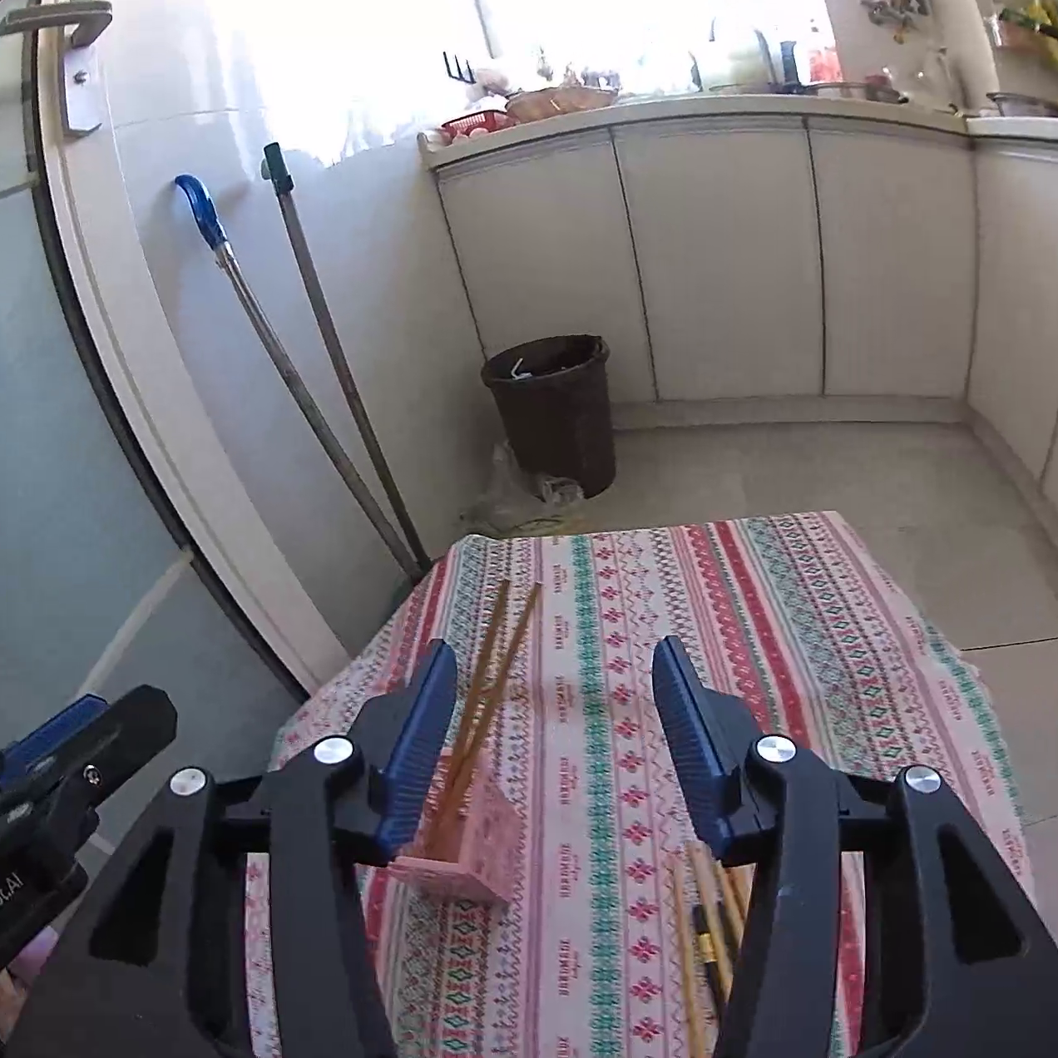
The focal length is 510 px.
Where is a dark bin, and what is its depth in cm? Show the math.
Location: (557, 410)
Opposite edges: (502, 420), (609, 414)
Span in the image = √((609 − 502)² + (420 − 414)²) = 107 px
True span ≈ 21.5 cm
Distance from the camera = focal length × true span / span in the image = 510 × 21.5 / 107 = 102.5 cm
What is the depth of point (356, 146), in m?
0.684
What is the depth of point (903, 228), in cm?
76.3
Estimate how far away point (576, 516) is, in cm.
102.6
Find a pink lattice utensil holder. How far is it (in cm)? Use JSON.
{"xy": [474, 861], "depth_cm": 22.6}
